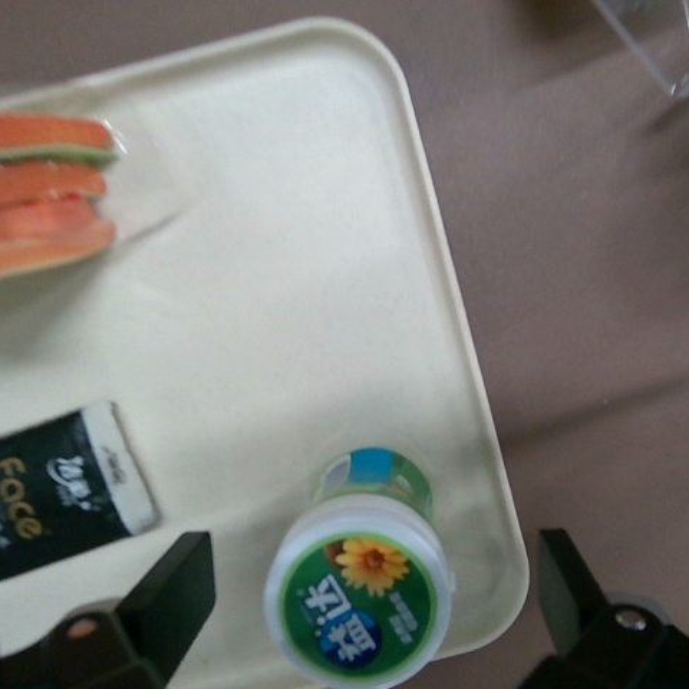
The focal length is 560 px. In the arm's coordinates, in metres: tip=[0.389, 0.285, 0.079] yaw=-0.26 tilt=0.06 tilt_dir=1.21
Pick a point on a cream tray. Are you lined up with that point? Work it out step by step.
Cream tray: pixel (280, 287)
Where the gripper would land: (381, 531)
Gap right in the picture ~ -0.044 m
Gap up in the picture ~ 0.073 m
Picture right, in the arm's axes = (cos(yaw), sin(yaw)) = (cos(-0.26), sin(-0.26)) = (0.966, -0.257)
Picture up, in the arm's axes = (-sin(yaw), cos(yaw)) = (0.257, 0.966)
Move = gap right * picture right + gap up * picture up = -0.044 * (0.966, -0.257) + 0.073 * (0.257, 0.966) = (-0.024, 0.082) m
New position = tip + move = (0.389, 0.285) + (-0.024, 0.082) = (0.365, 0.367) m
Length of the move = sqrt((-0.024)**2 + 0.082**2) = 0.085 m
Lined up (within 0.02 m)? 0.085 >= 0.02, so no
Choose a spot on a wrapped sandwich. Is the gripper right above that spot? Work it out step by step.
Wrapped sandwich: pixel (30, 195)
Where the gripper would land: (381, 531)
Gap right in the picture ~ -0.121 m
Gap up in the picture ~ 0.105 m
Picture right, in the arm's axes = (cos(yaw), sin(yaw)) = (cos(-0.26), sin(-0.26)) = (0.966, -0.257)
Picture up, in the arm's axes = (-sin(yaw), cos(yaw)) = (0.257, 0.966)
Move = gap right * picture right + gap up * picture up = -0.121 * (0.966, -0.257) + 0.105 * (0.257, 0.966) = (-0.090, 0.133) m
New position = tip + move = (0.389, 0.285) + (-0.090, 0.133) = (0.299, 0.418) m
Length of the move = sqrt((-0.090)**2 + 0.133**2) = 0.161 m
Lined up (within 0.02 m)? 0.161 >= 0.02, so no
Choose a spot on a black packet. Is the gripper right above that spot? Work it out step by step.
Black packet: pixel (36, 495)
Where the gripper would land: (381, 531)
Gap right in the picture ~ -0.133 m
Gap up in the picture ~ -0.004 m
Picture right, in the arm's axes = (cos(yaw), sin(yaw)) = (cos(-0.26), sin(-0.26)) = (0.966, -0.257)
Picture up, in the arm's axes = (-sin(yaw), cos(yaw)) = (0.257, 0.966)
Move = gap right * picture right + gap up * picture up = -0.133 * (0.966, -0.257) + (-0.004) * (0.257, 0.966) = (-0.130, 0.030) m
New position = tip + move = (0.389, 0.285) + (-0.130, 0.030) = (0.259, 0.315) m
Length of the move = sqrt((-0.130)**2 + 0.030**2) = 0.133 m
Lined up (within 0.02 m)? 0.133 >= 0.02, so no
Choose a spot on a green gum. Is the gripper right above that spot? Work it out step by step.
Green gum: pixel (358, 589)
Where the gripper would land: (381, 531)
Gap right in the picture ~ -0.007 m
Gap up in the picture ~ -0.016 m
Picture right, in the arm's axes = (cos(yaw), sin(yaw)) = (cos(-0.26), sin(-0.26)) = (0.966, -0.257)
Picture up, in the arm's axes = (-sin(yaw), cos(yaw)) = (0.257, 0.966)
Move = gap right * picture right + gap up * picture up = -0.007 * (0.966, -0.257) + (-0.016) * (0.257, 0.966) = (-0.011, -0.014) m
New position = tip + move = (0.389, 0.285) + (-0.011, -0.014) = (0.378, 0.271) m
Length of the move = sqrt((-0.011)**2 + (-0.014)**2) = 0.018 m
Lined up (within 0.02 m)? 0.018 < 0.02, so yes
